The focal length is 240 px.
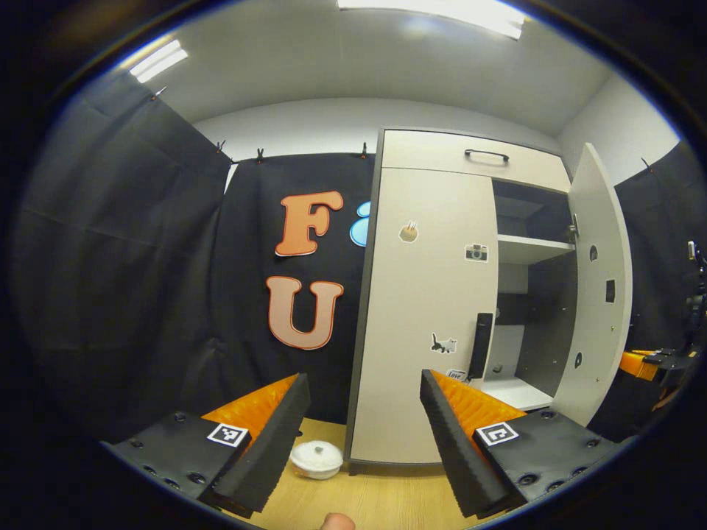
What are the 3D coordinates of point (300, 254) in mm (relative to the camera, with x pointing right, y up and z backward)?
(-225, 51, -972)

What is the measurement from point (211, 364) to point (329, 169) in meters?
1.147

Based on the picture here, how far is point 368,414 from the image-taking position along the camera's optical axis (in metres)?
0.405

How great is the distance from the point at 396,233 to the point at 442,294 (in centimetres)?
16.5

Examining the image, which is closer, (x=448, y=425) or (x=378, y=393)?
(x=448, y=425)

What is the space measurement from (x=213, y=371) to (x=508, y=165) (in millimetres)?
1338

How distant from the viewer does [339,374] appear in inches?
34.18

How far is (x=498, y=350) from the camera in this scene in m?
0.625

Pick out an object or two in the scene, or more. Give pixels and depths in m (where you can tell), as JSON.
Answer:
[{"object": "small round white lidded pot", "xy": [317, 458]}, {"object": "white shelf", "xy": [532, 249], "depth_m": 0.460}, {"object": "vertical black bar handle", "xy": [480, 344], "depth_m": 0.359}]

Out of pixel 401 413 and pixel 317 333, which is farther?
pixel 317 333

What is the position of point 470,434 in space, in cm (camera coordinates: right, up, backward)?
(4.8, -8.1, -6.5)

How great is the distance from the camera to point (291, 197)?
39.72 inches

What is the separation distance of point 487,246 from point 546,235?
300 mm

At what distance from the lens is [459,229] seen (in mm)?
440

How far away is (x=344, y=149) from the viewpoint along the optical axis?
4.307 ft

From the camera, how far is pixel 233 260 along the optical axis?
952mm

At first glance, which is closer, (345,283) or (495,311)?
(495,311)

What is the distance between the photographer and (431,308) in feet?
1.387
